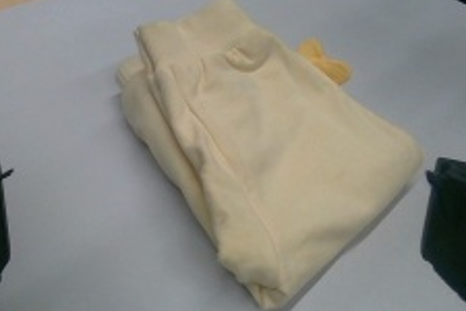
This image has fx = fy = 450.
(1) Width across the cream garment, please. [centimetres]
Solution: 18.7
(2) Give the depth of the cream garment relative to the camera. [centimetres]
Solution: 28.6
